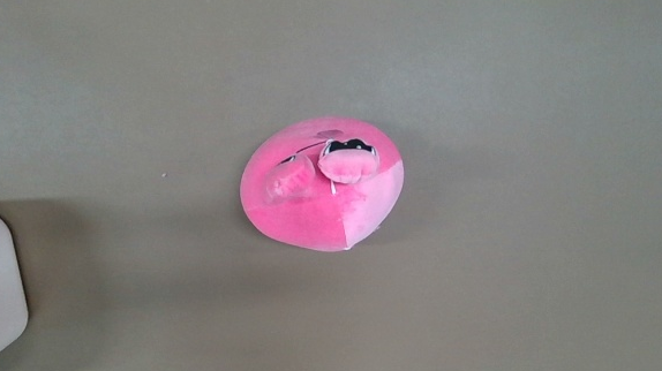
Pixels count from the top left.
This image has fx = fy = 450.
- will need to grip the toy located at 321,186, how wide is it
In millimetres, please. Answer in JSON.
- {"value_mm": 172}
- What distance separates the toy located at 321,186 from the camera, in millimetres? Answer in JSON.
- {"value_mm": 433}
